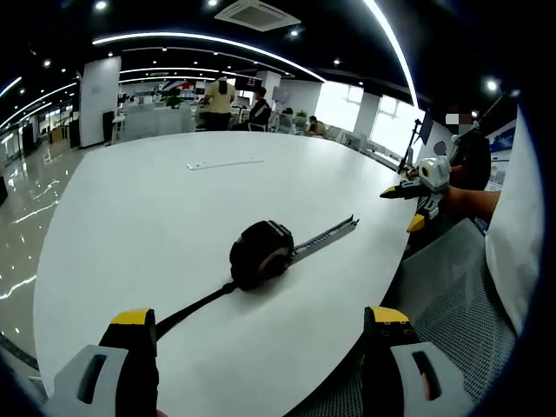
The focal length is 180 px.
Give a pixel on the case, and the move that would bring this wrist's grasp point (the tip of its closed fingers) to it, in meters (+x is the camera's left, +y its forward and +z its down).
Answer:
(261, 252), offset (0.011, 0.095, -0.023)

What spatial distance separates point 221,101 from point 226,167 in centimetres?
262.1

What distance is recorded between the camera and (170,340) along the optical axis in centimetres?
15.5

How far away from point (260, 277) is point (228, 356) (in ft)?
0.356

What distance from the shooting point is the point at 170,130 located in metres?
0.945

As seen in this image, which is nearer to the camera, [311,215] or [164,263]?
[164,263]

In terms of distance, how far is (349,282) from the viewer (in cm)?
27.6

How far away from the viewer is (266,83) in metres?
5.448

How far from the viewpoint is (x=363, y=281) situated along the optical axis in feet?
0.921

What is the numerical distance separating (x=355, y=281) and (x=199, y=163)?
1.788 ft

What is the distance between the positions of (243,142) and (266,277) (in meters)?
0.809

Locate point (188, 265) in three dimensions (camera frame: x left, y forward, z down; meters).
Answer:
(0.116, 0.247, 0.065)

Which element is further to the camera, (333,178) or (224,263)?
(333,178)

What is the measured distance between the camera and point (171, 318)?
0.580ft

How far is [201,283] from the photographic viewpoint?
22.8 cm

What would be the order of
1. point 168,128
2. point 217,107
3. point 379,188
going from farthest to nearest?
point 217,107, point 168,128, point 379,188

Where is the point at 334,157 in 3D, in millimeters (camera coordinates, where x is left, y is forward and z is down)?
(-403, 1023, -386)

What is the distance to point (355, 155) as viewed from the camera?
1.315 metres
